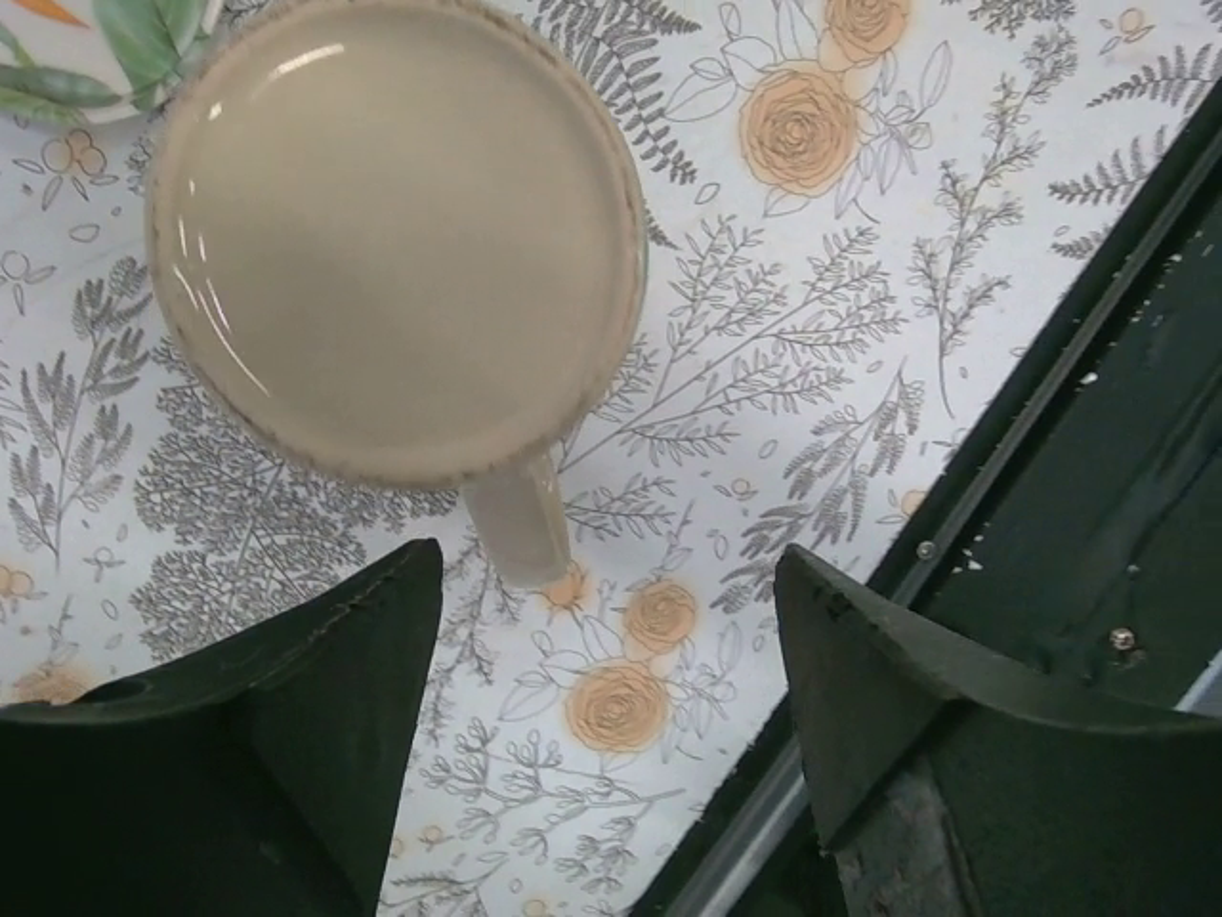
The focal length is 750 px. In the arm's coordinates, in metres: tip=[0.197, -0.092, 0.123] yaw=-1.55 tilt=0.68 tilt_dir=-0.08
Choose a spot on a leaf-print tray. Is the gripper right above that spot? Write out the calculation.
Leaf-print tray: at (96, 62)
Where the gripper would land: (581, 457)
Offset right in the picture ≈ -0.145 m
Offset up in the picture ≈ 0.120 m
Picture right, in the arm's axes = (cos(yaw), sin(yaw)) = (cos(-1.55), sin(-1.55)) = (0.021, -1.000)
Picture up, in the arm's axes = (-sin(yaw), cos(yaw)) = (1.000, 0.021)
Move = offset right × picture right + offset up × picture up = -0.145 × (0.021, -1.000) + 0.120 × (1.000, 0.021) = (0.117, 0.148) m
Target = tip + move = (0.197, -0.092) + (0.117, 0.148) = (0.314, 0.056) m
Distance to move = √(0.117² + 0.148²) = 0.189 m
Lined up (within 0.02 m)? 0.189 ≥ 0.02, so no
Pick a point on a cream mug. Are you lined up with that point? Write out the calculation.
Cream mug: at (308, 172)
Where the gripper would land: (581, 457)
Offset right in the picture ≈ -0.046 m
Offset up in the picture ≈ 0.068 m
Picture right, in the arm's axes = (cos(yaw), sin(yaw)) = (cos(-1.55), sin(-1.55)) = (0.021, -1.000)
Picture up, in the arm's axes = (-sin(yaw), cos(yaw)) = (1.000, 0.021)
Move = offset right × picture right + offset up × picture up = -0.046 × (0.021, -1.000) + 0.068 × (1.000, 0.021) = (0.067, 0.047) m
Target = tip + move = (0.197, -0.092) + (0.067, 0.047) = (0.264, -0.045) m
Distance to move = √(0.067² + 0.047²) = 0.082 m
Lined up (within 0.02 m)? 0.082 ≥ 0.02, so no
